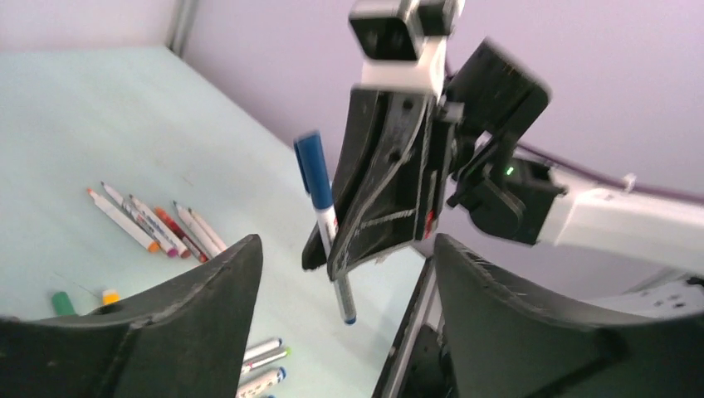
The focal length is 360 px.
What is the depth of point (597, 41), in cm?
52.8
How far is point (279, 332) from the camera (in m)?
0.437
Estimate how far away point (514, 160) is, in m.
0.313
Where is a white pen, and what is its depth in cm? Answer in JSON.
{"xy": [106, 206], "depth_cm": 42.0}
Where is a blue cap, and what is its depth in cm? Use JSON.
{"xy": [309, 145], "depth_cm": 16.7}
